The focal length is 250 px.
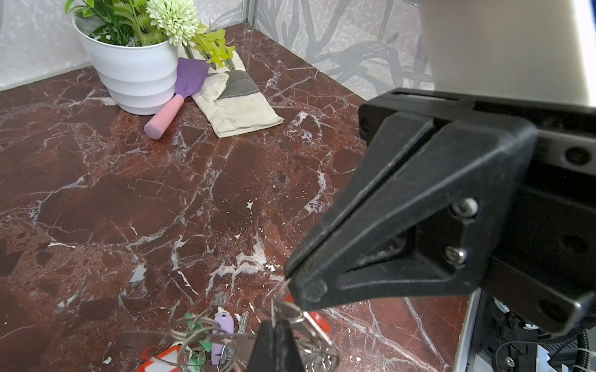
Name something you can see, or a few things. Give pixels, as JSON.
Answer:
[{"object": "red-orange tag", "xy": [320, 320]}]

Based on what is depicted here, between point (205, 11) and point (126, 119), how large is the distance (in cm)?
39.2

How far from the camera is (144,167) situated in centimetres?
34.5

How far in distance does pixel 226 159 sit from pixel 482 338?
41.1 cm

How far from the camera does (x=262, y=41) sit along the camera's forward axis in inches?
25.77

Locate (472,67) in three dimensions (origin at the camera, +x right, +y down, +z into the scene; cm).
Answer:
(6.4, -4.1, 10.1)

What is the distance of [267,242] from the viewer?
33.3cm

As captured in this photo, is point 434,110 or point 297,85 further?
point 297,85

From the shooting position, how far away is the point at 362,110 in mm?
137

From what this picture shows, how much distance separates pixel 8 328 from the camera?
20.8 cm

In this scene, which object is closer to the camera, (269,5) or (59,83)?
(59,83)

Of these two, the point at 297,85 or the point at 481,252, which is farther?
the point at 297,85

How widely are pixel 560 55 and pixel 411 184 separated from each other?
0.172ft

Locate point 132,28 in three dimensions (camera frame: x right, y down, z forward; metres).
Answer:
(-0.229, -0.203, 0.334)

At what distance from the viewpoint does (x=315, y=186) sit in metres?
0.414

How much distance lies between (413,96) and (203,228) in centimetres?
27.8

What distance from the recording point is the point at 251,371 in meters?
0.067

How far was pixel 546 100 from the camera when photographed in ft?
0.307
